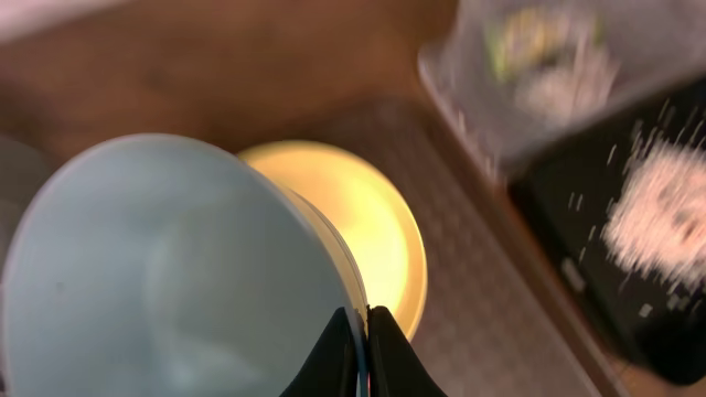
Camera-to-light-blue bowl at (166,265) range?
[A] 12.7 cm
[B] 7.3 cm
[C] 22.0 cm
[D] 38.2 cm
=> A
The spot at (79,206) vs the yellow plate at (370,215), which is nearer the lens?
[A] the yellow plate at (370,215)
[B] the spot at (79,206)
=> B
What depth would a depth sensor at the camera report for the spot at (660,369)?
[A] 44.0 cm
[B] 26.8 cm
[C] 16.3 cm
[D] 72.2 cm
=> B
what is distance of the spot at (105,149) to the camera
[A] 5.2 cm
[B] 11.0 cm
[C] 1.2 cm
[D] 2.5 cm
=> B
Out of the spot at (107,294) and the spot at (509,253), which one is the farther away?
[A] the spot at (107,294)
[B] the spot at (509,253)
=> B
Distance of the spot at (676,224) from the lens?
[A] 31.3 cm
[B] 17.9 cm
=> A
